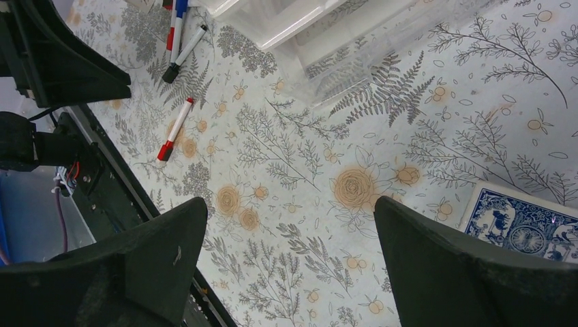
**Which is the closer of the two, the surface at 291,80 or the blue-patterned card pack at 525,221?**
blue-patterned card pack at 525,221

**the camera and the surface at 309,149 less than 0.2 m apart? (yes/no)**
no

**Tell me: the surface at 478,176 or the surface at 137,210, which is nearer the camera?**
surface at 478,176

